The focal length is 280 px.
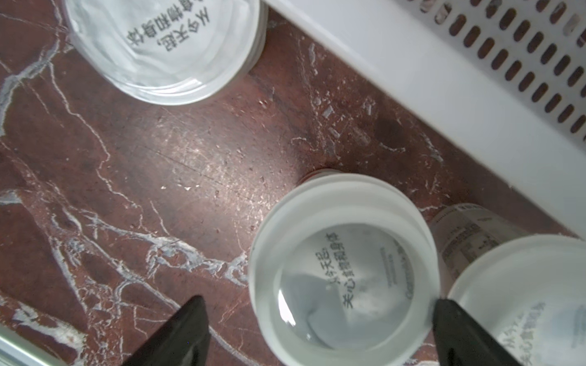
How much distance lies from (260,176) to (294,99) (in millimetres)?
49

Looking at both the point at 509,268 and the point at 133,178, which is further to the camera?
the point at 133,178

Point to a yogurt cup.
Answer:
[341, 276]

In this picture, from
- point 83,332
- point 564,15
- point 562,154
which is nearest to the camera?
point 562,154

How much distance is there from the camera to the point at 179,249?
197 millimetres

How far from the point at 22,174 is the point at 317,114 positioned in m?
0.19

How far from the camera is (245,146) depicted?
170mm

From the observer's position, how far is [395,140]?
6.23 inches

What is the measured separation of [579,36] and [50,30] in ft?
0.95

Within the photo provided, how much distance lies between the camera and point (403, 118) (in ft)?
0.50

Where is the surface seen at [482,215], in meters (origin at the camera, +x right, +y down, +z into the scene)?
(0.102, 0.016, 0.142)

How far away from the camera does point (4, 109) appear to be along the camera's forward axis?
183mm

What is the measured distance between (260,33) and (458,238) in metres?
0.13

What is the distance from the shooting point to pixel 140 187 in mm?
187

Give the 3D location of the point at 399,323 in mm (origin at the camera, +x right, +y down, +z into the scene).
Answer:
(38, 46, 100)

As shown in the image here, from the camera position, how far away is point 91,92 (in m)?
0.17

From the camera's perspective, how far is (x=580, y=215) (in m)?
0.06

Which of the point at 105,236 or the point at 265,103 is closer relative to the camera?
the point at 265,103
